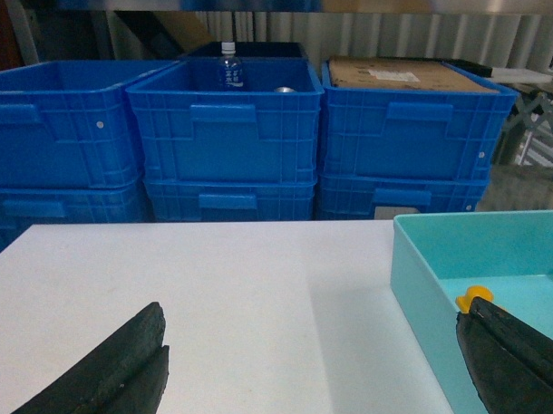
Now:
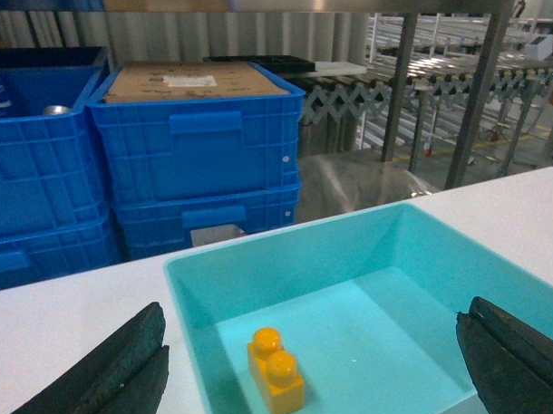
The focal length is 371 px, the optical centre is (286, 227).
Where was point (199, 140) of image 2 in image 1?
[407, 127]
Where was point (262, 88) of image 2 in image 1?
[467, 86]
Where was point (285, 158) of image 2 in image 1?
[480, 154]
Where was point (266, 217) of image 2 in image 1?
[447, 207]
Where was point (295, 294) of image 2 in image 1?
[488, 274]
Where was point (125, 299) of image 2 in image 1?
[332, 247]
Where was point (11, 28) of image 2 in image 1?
[219, 26]
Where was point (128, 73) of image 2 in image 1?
[337, 65]
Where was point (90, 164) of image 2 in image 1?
[316, 135]
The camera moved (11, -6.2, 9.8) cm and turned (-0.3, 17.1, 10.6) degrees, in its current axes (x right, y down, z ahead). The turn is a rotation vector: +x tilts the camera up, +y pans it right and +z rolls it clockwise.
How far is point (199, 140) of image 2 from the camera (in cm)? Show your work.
In image 1: (407, 127)
Lens distortion: small
Corrected for the turn = (407, 127) rotated by (0.3, -17.1, -10.6) degrees = (273, 119)
Shift in x = 273 - 199 = 74 px
Pixels from centre = 273 - 286 = -13 px
Depth = (focal length × move right - pixels from centre × move ahead) / shift = (371 × 11 - (-13) × 9.8) / 74 = (4081 - (-127.4)) / 74 = 4208.4 / 74 = 56.9 cm
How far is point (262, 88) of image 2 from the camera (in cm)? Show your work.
In image 1: (467, 86)
Lens distortion: small
Corrected for the turn = (467, 86) rotated by (0.3, -17.1, -10.6) degrees = (319, 77)
Shift in x = 319 - 262 = 57 px
Pixels from centre = 319 - 286 = 33 px
Depth = (focal length × move right - pixels from centre × move ahead) / shift = (371 × 11 - 33 × 9.8) / 57 = (4081 - 323.4) / 57 = 3757.6 / 57 = 65.9 cm
